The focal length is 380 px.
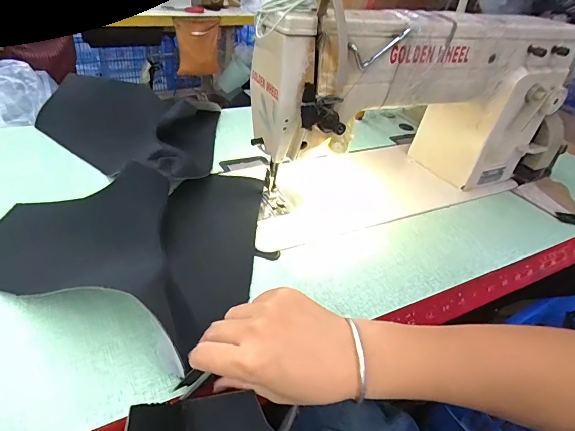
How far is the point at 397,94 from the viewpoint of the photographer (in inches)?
17.01

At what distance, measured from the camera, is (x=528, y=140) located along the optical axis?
22.67 inches

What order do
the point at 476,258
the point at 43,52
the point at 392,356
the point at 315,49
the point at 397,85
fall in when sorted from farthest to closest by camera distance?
the point at 43,52, the point at 476,258, the point at 397,85, the point at 315,49, the point at 392,356

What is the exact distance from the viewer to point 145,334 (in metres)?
0.312

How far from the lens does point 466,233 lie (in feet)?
1.648

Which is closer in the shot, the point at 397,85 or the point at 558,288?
the point at 397,85

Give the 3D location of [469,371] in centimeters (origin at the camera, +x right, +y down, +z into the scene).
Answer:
(12.7, 11.0, 27.3)

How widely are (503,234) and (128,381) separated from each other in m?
0.480

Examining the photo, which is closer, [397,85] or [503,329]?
[503,329]

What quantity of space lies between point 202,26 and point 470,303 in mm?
1251

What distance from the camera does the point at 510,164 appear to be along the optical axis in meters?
0.593

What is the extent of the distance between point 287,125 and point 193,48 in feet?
3.680

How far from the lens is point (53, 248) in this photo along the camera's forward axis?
384 mm

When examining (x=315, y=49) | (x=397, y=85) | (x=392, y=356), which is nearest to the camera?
(x=392, y=356)

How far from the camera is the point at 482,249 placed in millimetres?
485

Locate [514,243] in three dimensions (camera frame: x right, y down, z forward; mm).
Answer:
(286, 36, 496)

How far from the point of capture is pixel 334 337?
252 millimetres

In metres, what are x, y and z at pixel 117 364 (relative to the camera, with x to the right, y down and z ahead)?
(-0.136, 0.119, 0.291)

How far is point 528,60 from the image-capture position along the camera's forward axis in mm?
482

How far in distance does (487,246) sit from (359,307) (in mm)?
218

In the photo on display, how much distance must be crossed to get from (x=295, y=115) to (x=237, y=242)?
0.486ft

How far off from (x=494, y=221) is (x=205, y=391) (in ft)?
1.478

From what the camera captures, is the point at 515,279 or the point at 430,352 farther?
the point at 515,279
